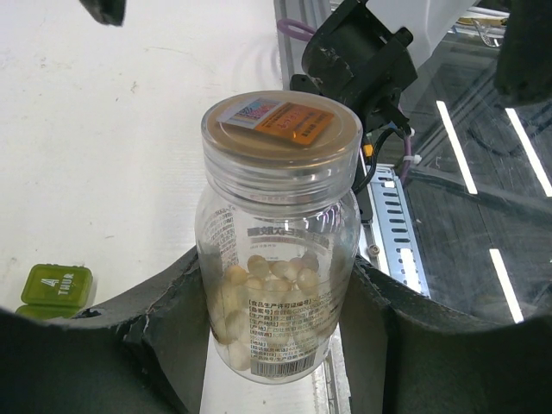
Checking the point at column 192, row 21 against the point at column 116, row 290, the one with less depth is the point at column 116, row 290.
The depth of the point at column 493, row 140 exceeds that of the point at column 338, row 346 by 6.3in.
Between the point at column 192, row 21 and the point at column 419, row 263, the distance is 15.6in.
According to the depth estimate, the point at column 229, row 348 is 4.5in from the camera.
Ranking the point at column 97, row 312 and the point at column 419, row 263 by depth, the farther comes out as the point at column 419, row 263.
